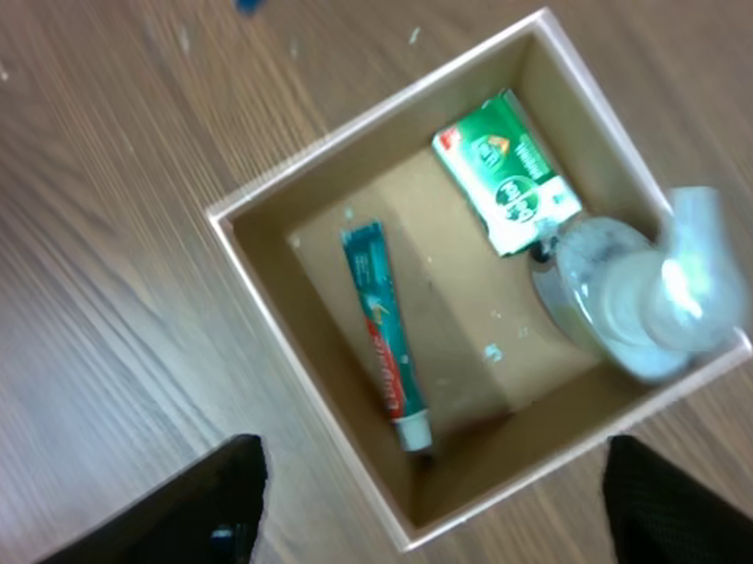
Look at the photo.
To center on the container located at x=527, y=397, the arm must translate right.
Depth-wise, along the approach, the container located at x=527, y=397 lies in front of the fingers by 20.2 cm.
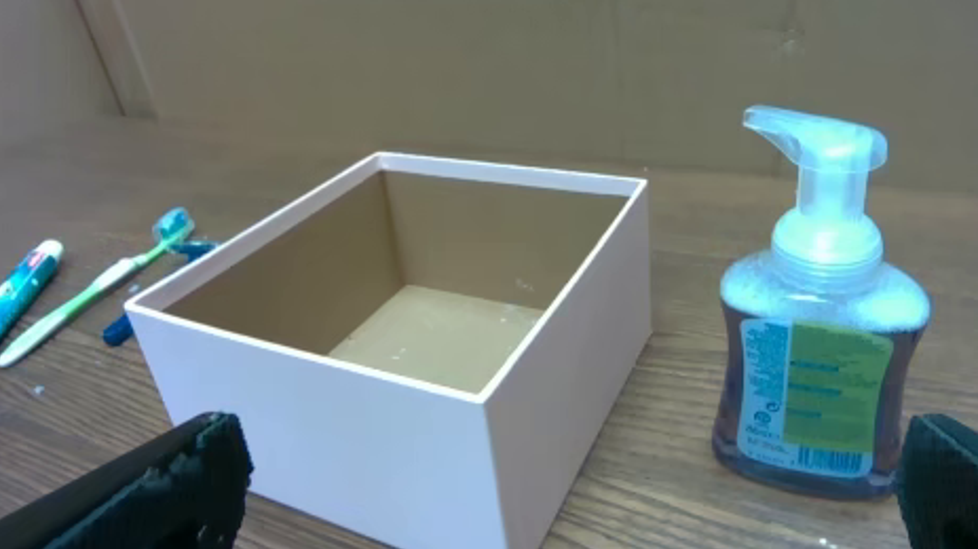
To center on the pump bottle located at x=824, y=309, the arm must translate right.
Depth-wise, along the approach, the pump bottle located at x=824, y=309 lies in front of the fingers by 15.6 cm.
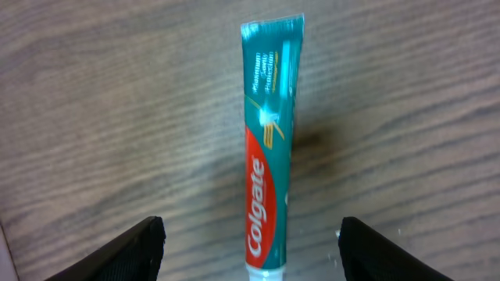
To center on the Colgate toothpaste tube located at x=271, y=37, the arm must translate right.
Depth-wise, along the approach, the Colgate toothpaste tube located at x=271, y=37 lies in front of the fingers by 6.9 cm.
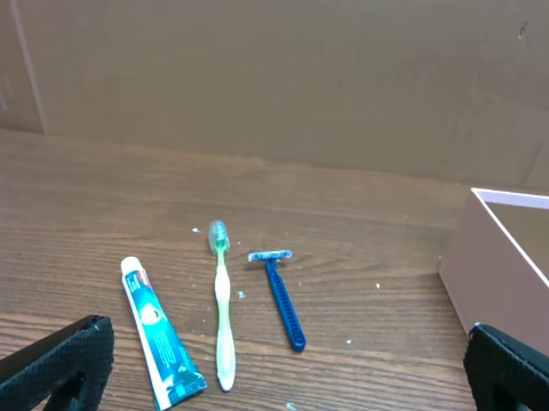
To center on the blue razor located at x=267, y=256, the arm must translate left.
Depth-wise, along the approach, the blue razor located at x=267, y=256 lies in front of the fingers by 24.1 cm.
